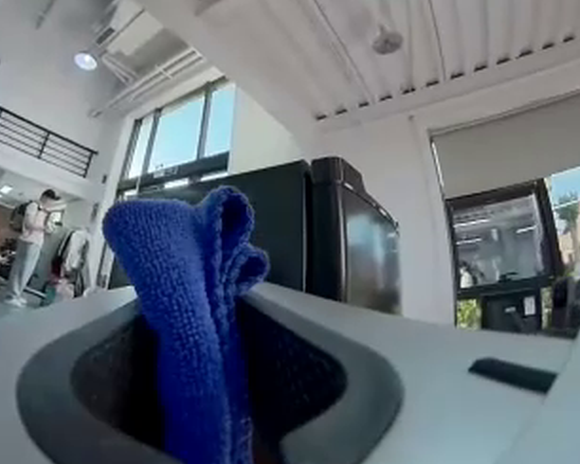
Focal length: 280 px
Question: How much farther from the viewer is the fridge @ (326, 232) than the cloth @ (188, 366)?
Answer: Approx. 0.7 ft.

Question: Would you say the point at (376, 63) is behind the point at (359, 105), depth-wise, from the camera's view?
Answer: Nope.

Question: Compared with the point at (266, 129), is the point at (167, 82) closer to the camera?
Answer: Nope.

Question: What is the distance between the camera and the point at (243, 33)?
Answer: Approx. 6.2 ft.

Question: What's the camera's distance to the point at (283, 194)?
Answer: Approx. 1.0 ft.

Question: Report the depth value at the point at (455, 158).
Answer: Approx. 9.3 ft.

